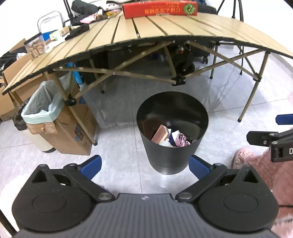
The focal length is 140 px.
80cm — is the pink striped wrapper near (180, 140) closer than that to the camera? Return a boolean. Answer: true
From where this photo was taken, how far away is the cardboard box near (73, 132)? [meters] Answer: Close to 0.519m.
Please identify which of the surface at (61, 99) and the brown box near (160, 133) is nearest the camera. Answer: The surface at (61, 99) is in front.
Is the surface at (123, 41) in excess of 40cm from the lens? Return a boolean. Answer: false
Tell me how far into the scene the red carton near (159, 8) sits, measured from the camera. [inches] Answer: 16.8in from the camera.
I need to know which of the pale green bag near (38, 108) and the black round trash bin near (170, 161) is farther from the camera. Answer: The farther one is the pale green bag.
